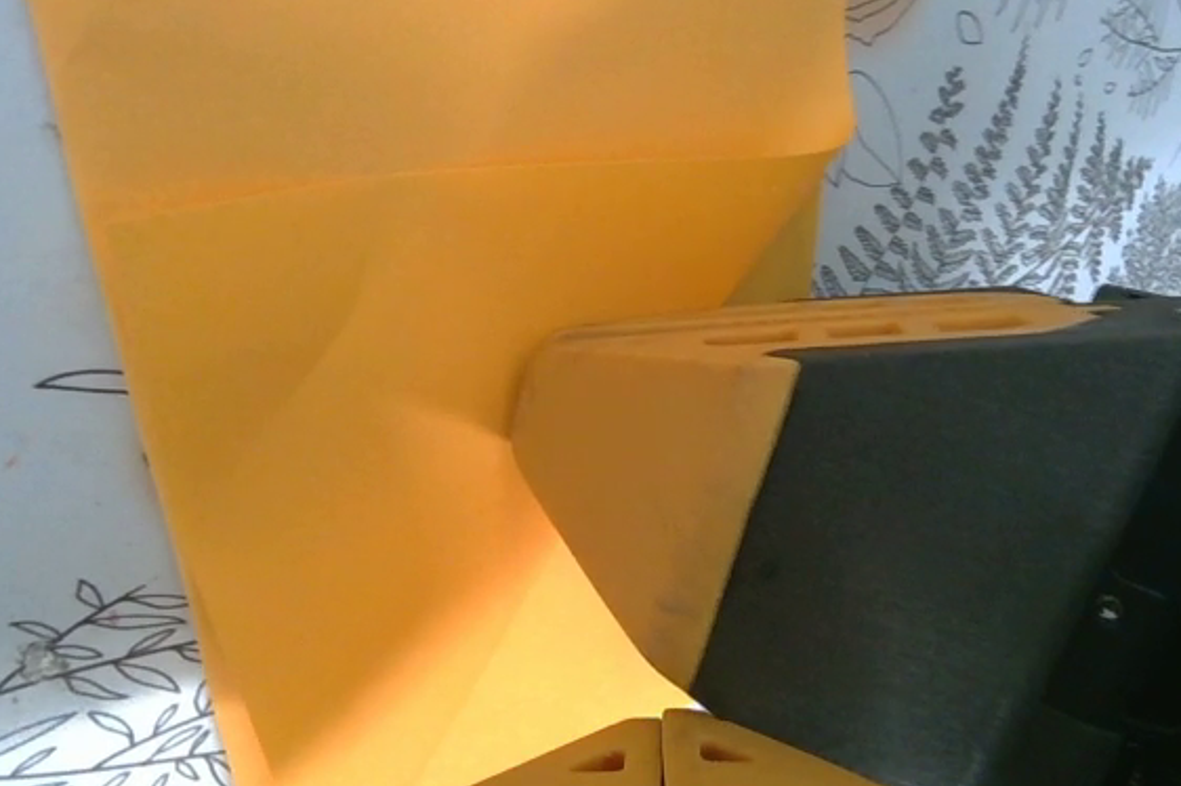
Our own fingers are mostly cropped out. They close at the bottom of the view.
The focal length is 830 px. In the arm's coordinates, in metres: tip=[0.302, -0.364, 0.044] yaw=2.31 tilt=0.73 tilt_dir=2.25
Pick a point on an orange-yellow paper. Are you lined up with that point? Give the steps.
Orange-yellow paper: at (377, 164)
Spot straight below the gripper: (502, 617)
Gap right in the image ≈ -0.007 m
Gap up in the image ≈ 0.062 m
Image right, in the arm's axes = (cos(yaw), sin(yaw)) = (cos(2.31), sin(2.31)) = (-0.674, 0.739)
Image up, in the arm's axes = (-sin(yaw), cos(yaw)) = (-0.739, -0.674)
Move = gap right × image right + gap up × image up = -0.007 × (-0.674, 0.739) + 0.062 × (-0.739, -0.674) = (-0.041, -0.047) m
New position = tip + move = (0.302, -0.364) + (-0.041, -0.047) = (0.261, -0.411) m
Distance to move = √((-0.041)² + (-0.047)²) = 0.062 m
Lined up (within 0.02 m)? 0.062 ≥ 0.02, so no
